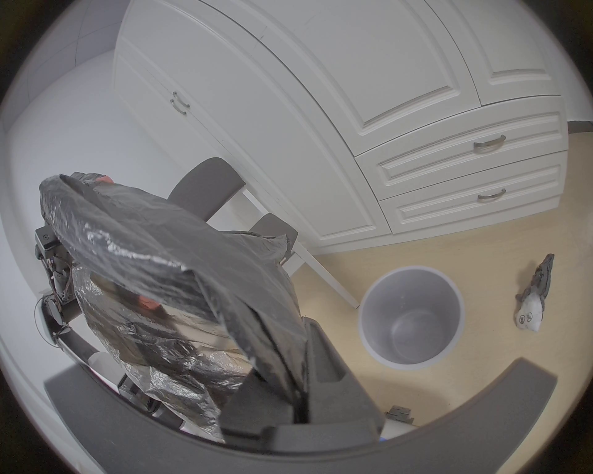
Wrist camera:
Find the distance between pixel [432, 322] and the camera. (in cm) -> Depth: 35.6 cm.
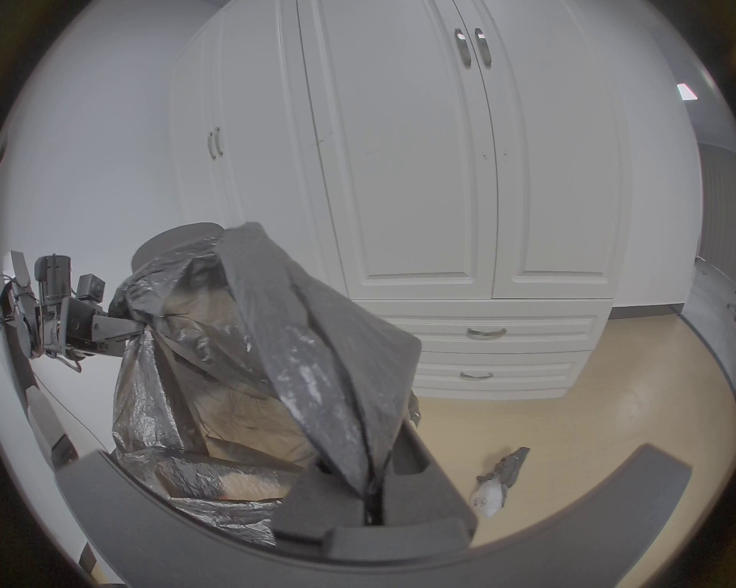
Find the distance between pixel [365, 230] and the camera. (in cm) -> Depth: 48.4 cm.
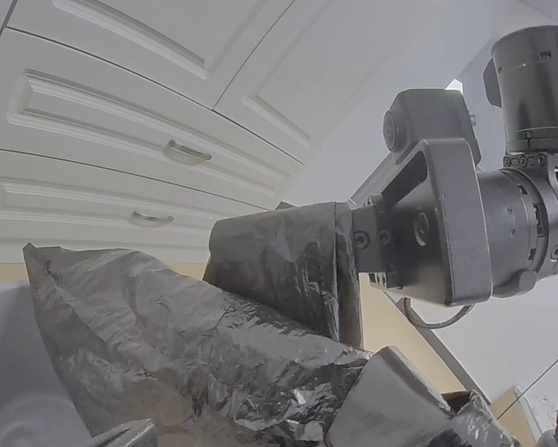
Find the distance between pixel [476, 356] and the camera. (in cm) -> Depth: 162.8 cm.
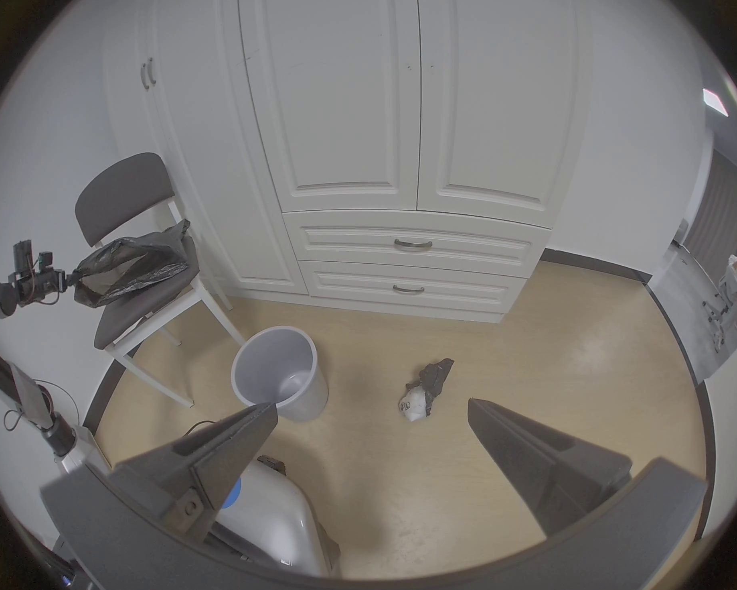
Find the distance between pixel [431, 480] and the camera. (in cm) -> Depth: 42.9 cm.
